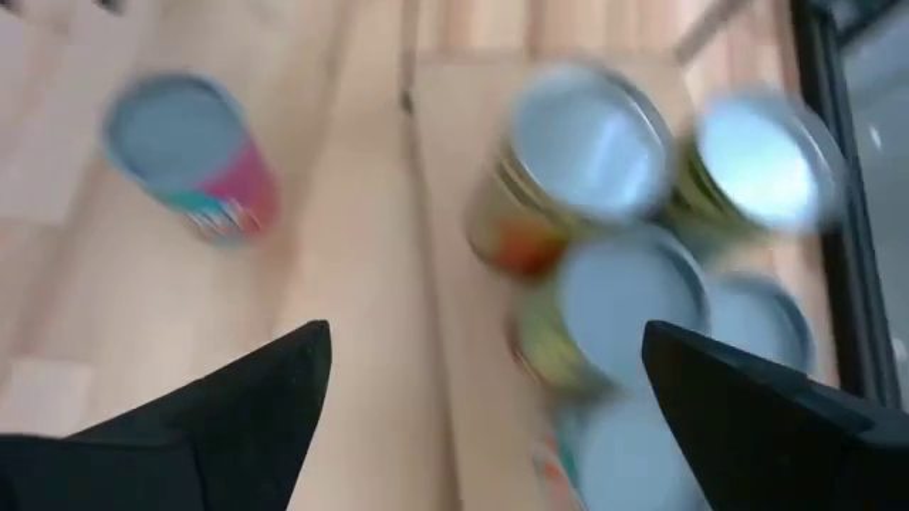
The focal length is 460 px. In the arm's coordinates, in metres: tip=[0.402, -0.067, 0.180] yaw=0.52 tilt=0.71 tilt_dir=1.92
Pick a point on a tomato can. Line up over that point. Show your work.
Tomato can: at (627, 281)
Where the gripper would land: (423, 389)
Error right in the image ≈ 0.071 m
Error up in the image ≈ 0.035 m
Image right, in the arm's axes = (cos(yaw), sin(yaw)) = (cos(0.52), sin(0.52)) = (0.868, 0.497)
Image up, in the arm's axes = (-sin(yaw), cos(yaw)) = (-0.497, 0.868)
Move = error right · image right + error up · image up = 0.071 · (0.868, 0.497) + 0.035 · (-0.497, 0.868) = (0.044, 0.066) m
Goal = tip + move = (0.402, -0.067) + (0.044, 0.066) = (0.446, -0.001) m
Distance to move = √(0.044² + 0.066²) = 0.079 m
Lined up to begin with (within 0.02 m)? 0.079 ≥ 0.02, so no
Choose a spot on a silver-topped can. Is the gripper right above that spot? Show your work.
Silver-topped can: at (759, 182)
Where the gripper would land: (423, 389)
Error right in the image ≈ 0.127 m
Error up in the image ≈ 0.076 m
Image right, in the arm's axes = (cos(yaw), sin(yaw)) = (cos(0.52), sin(0.52)) = (0.868, 0.497)
Image up, in the arm's axes = (-sin(yaw), cos(yaw)) = (-0.497, 0.868)
Move = error right · image right + error up · image up = 0.127 · (0.868, 0.497) + 0.076 · (-0.497, 0.868) = (0.072, 0.129) m
Goal = tip + move = (0.402, -0.067) + (0.072, 0.129) = (0.474, 0.062) m
Distance to move = √(0.072² + 0.129²) = 0.148 m
Lined up (within 0.02 m)? 0.148 ≥ 0.02, so no
